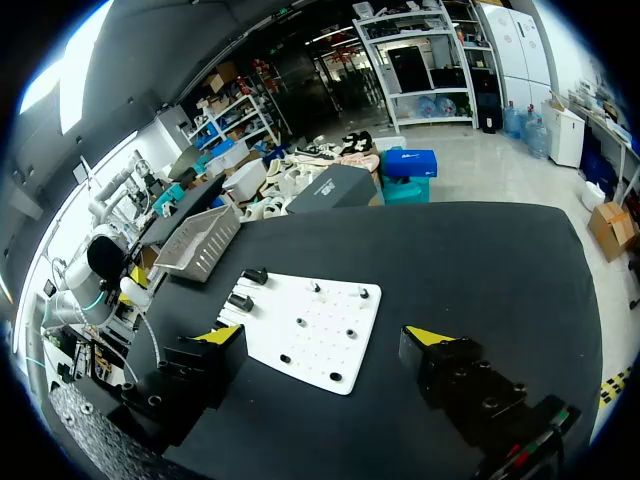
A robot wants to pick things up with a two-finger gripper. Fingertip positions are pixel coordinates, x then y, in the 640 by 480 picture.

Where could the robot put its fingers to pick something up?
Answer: [[239, 316], [250, 294]]

